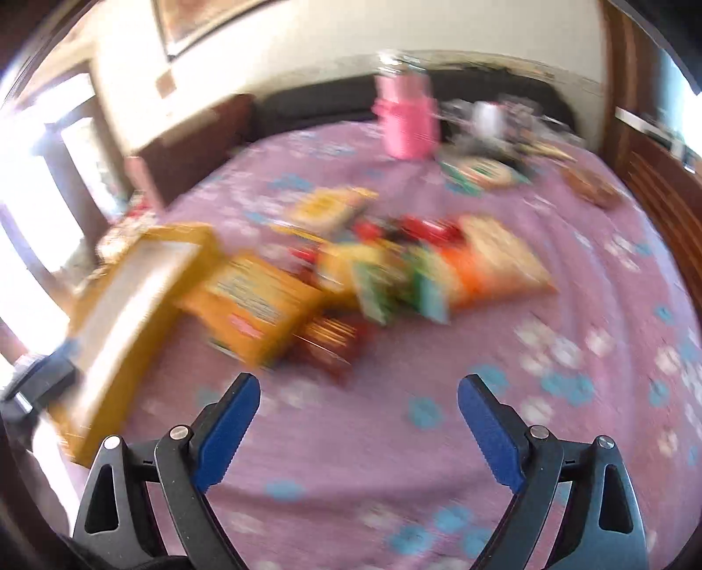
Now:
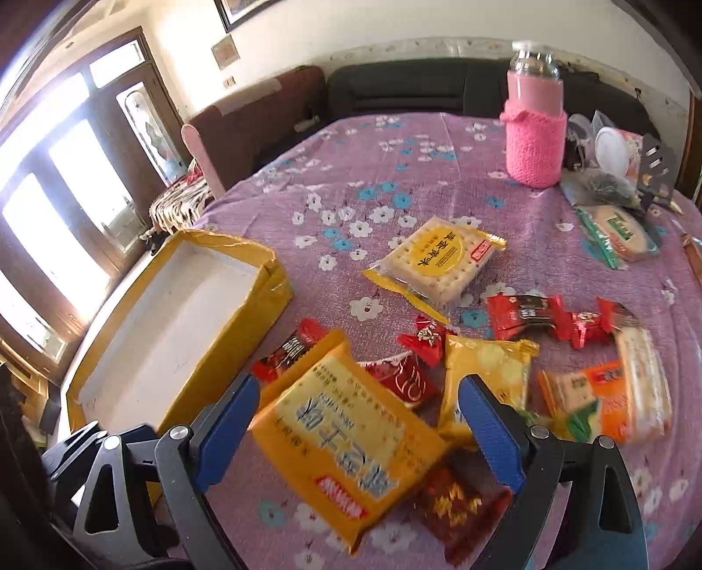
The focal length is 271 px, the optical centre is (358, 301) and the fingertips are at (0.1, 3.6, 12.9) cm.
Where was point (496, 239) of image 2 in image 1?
[370, 193]
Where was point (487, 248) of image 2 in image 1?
[361, 198]
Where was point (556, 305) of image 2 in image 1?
[410, 220]
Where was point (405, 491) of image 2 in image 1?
[291, 319]
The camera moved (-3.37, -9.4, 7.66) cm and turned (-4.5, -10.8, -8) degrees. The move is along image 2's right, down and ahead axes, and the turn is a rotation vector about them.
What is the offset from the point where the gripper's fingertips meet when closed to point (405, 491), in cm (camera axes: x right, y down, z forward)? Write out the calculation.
Match in image 1: (291, 319)
Lens distortion: too large to triangulate
Estimated depth ≈ 10.1 cm
Right of the camera ≈ 2.2 cm
Down from the camera ≈ 8.8 cm
Offset = (right, down, depth) - fingertips = (2.2, 8.8, 10.1) - (0.1, 3.6, 12.9) = (2.1, 5.2, -2.8) cm
Is that point where the fingertips would close? no
